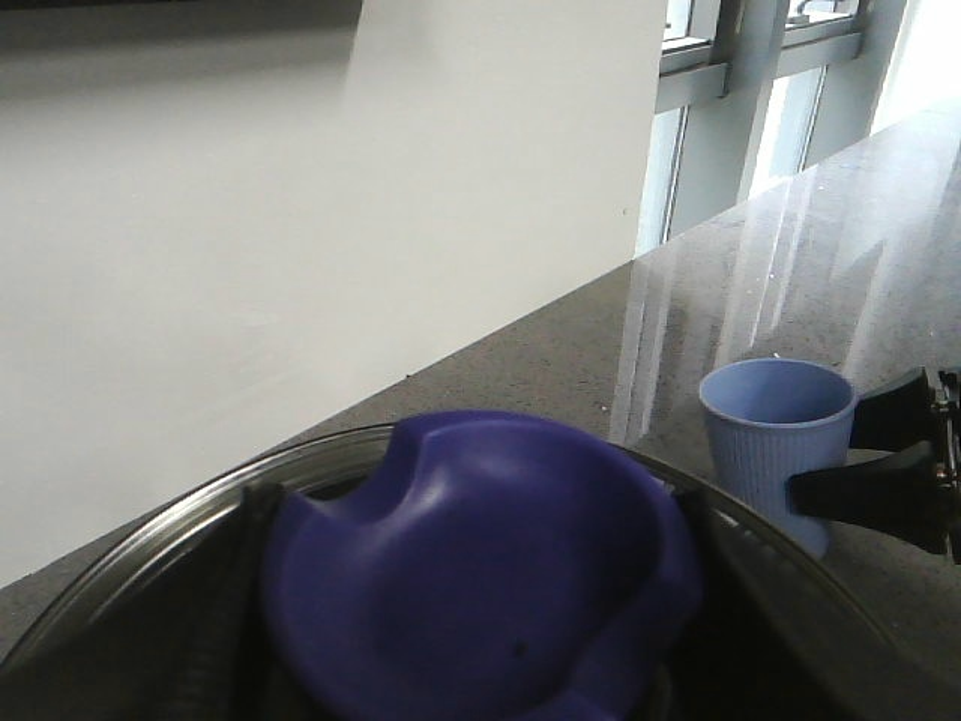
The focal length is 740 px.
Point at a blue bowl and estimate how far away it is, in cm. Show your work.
Location: (508, 574)
Edge pixels: (263, 566), (697, 566)
Size in the image = 697 − 263 = 434 px
Real size ≈ 6.0 cm
Distance from the camera = focal length × real size ÷ size in the image = 740 × 6.0 ÷ 434 = 10.2 cm
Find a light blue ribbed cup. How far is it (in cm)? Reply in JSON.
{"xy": [778, 413], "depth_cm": 46.0}
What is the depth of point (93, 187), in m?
0.39
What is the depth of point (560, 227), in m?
0.73
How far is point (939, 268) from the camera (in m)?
0.87
